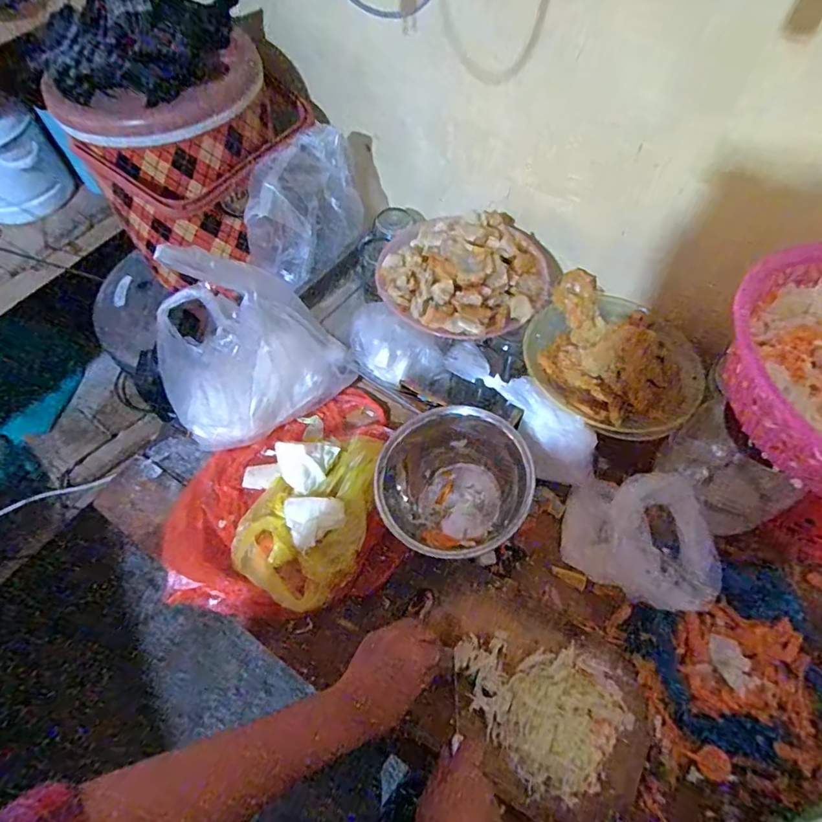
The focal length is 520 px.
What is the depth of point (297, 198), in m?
0.713
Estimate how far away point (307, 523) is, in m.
0.595
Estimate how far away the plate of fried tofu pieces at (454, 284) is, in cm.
64.8
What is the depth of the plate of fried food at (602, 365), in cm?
64.2
